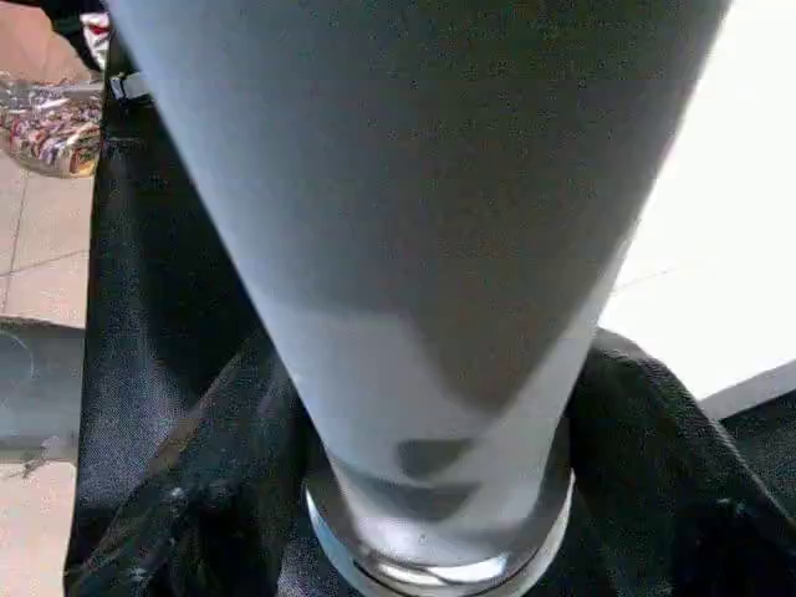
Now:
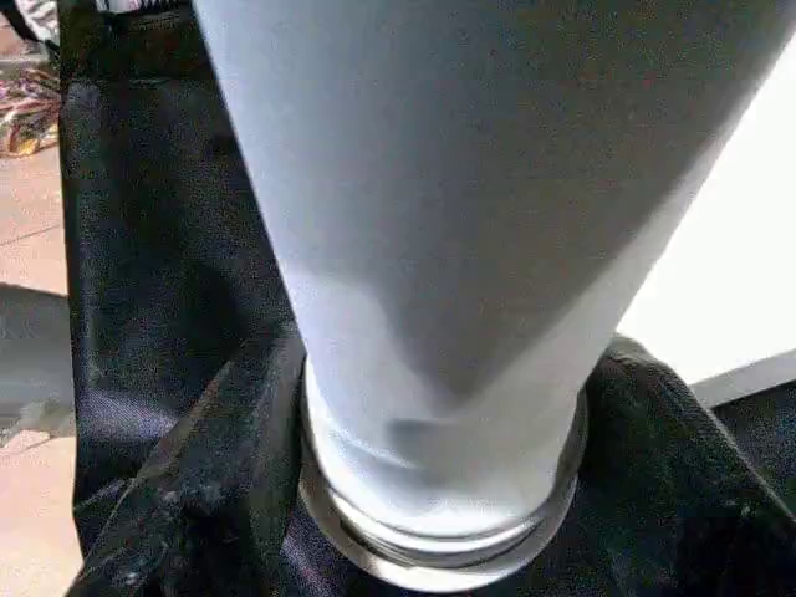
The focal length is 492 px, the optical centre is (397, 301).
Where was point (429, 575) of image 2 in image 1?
out of view
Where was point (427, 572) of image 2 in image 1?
out of view
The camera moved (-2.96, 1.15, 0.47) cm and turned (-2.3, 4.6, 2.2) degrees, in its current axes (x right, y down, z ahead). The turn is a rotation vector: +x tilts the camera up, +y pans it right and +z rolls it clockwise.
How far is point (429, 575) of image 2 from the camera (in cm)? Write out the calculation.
In image 1: out of view, so can't triangulate
Depth ≈ 9.2 cm
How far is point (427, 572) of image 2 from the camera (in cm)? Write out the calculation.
In image 1: out of view, so can't triangulate
Depth ≈ 9.2 cm
